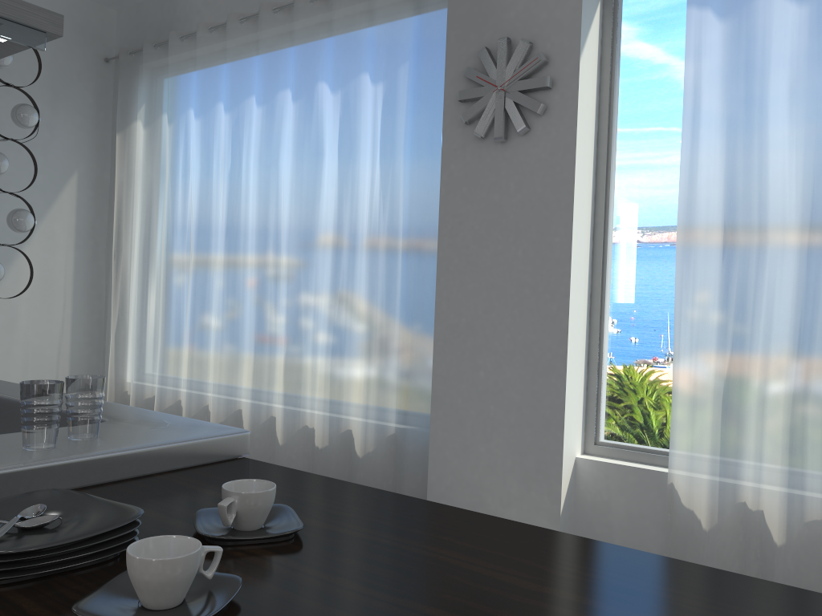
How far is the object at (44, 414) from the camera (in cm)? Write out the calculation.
Opposite edges: (41, 379), (41, 449)
Actual span ≈ 12.5 cm
Span in the image = 449 - 379 = 70 px
Focal length ≈ 710 px
Depth = focal length × actual span / span in the image = 710 × 12.5 / 70 = 126.8 cm
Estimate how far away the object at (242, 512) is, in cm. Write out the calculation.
Opposite edges: (195, 528), (301, 520)
Actual span ≈ 15.6 cm
Span in the image = √((301 - 195)² + (528 - 520)²) = 106 px
Depth = focal length × actual span / span in the image = 710 × 15.6 / 106 = 104.5 cm
